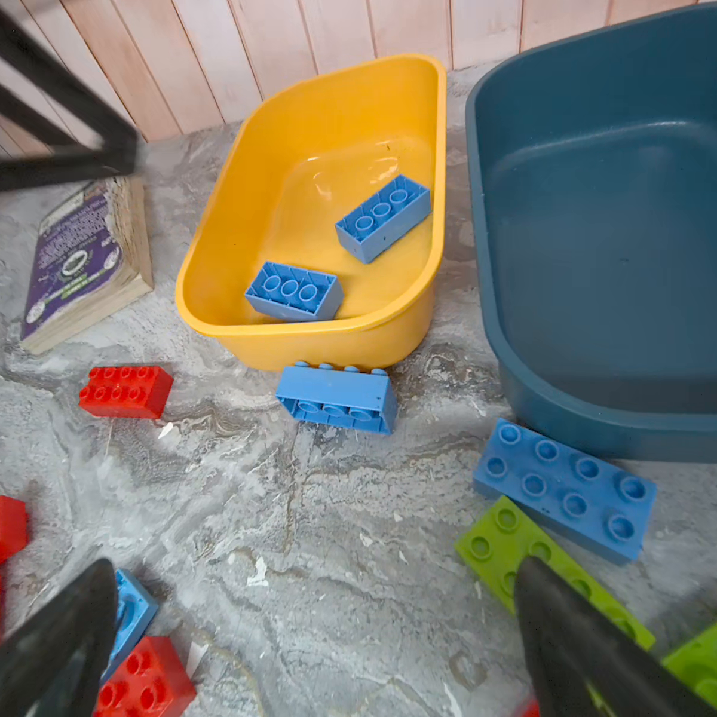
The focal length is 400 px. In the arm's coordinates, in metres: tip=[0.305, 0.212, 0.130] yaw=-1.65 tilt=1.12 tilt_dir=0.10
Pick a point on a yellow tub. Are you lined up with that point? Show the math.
Yellow tub: at (348, 130)
Spot straight below the gripper: (397, 616)
Gap right in the image ≈ 0.006 m (measured in the arm's xy plane; from this camera angle, the point appears left of the landing spot)
Gap up in the image ≈ 0.350 m
Image right, in the arm's axes = (cos(yaw), sin(yaw)) = (cos(-1.65), sin(-1.65)) = (-0.079, -0.997)
Image up, in the arm's axes = (-sin(yaw), cos(yaw)) = (0.997, -0.079)
Move = gap right × image right + gap up × image up = 0.006 × (-0.079, -0.997) + 0.350 × (0.997, -0.079) = (0.348, -0.034) m
New position = tip + move = (0.305, 0.212) + (0.348, -0.034) = (0.653, 0.178) m
Length of the move = √(0.348² + (-0.034)²) = 0.350 m
Lined up (within 0.02 m)? 0.350 ≥ 0.02, so no
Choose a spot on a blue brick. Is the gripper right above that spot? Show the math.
Blue brick: at (575, 491)
Spot straight below the gripper: (397, 616)
Gap right in the image ≈ 0.084 m
Gap up in the image ≈ 0.039 m
Image right, in the arm's axes = (cos(yaw), sin(yaw)) = (cos(-1.65), sin(-1.65)) = (-0.079, -0.997)
Image up, in the arm's axes = (-sin(yaw), cos(yaw)) = (0.997, -0.079)
Move = gap right × image right + gap up × image up = 0.084 × (-0.079, -0.997) + 0.039 × (0.997, -0.079) = (0.032, -0.087) m
New position = tip + move = (0.305, 0.212) + (0.032, -0.087) = (0.337, 0.125) m
Length of the move = √(0.032² + (-0.087)²) = 0.093 m
Lined up (within 0.02 m)? 0.093 ≥ 0.02, so no
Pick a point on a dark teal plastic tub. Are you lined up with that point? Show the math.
Dark teal plastic tub: at (694, 147)
Spot straight below the gripper: (397, 616)
Gap right in the image ≈ 0.220 m
Gap up in the image ≈ 0.230 m
Image right, in the arm's axes = (cos(yaw), sin(yaw)) = (cos(-1.65), sin(-1.65)) = (-0.079, -0.997)
Image up, in the arm's axes = (-sin(yaw), cos(yaw)) = (0.997, -0.079)
Move = gap right × image right + gap up × image up = 0.220 × (-0.079, -0.997) + 0.230 × (0.997, -0.079) = (0.212, -0.238) m
New position = tip + move = (0.305, 0.212) + (0.212, -0.238) = (0.517, -0.026) m
Length of the move = √(0.212² + (-0.238)²) = 0.319 m
Lined up (within 0.02 m)? 0.319 ≥ 0.02, so no
